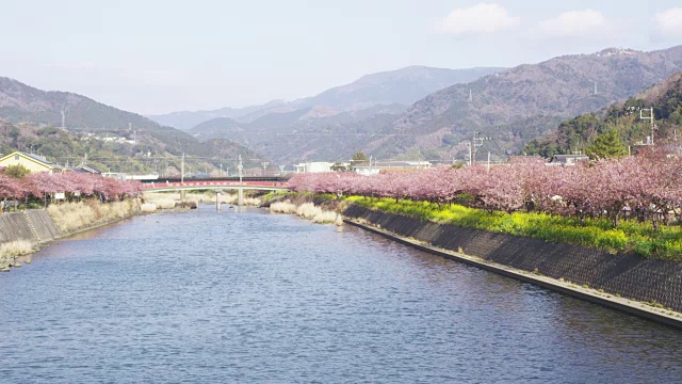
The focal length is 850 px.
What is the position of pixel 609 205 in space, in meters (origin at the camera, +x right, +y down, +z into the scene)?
(14.60, 0.73, 46.28)

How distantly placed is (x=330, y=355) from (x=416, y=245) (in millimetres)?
42155

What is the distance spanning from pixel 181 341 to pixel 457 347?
11.2 m

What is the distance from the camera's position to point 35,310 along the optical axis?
4212 cm

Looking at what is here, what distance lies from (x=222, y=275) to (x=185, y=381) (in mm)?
29933

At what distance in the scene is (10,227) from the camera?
246 feet

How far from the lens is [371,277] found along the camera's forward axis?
5506cm

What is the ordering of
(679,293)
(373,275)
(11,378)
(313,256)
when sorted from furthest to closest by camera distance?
(313,256) → (373,275) → (679,293) → (11,378)

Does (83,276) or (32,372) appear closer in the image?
(32,372)

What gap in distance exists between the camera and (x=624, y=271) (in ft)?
131

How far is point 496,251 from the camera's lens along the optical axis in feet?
189

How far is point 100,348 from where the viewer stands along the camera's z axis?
33656mm

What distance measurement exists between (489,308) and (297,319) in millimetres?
9395

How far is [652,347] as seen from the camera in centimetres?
3162

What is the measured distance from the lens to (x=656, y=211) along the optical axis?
43094 millimetres

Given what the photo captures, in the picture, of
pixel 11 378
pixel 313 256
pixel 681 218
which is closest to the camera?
pixel 11 378

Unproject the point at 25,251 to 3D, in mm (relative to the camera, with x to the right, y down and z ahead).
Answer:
(-25921, 4852, 69688)

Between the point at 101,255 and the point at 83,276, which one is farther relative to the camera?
the point at 101,255

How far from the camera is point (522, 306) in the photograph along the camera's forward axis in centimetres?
4150

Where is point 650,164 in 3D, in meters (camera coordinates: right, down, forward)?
(16.48, -1.45, 45.22)

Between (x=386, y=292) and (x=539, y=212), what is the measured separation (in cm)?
1989

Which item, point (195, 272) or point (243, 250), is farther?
point (243, 250)

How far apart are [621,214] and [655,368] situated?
3090 centimetres
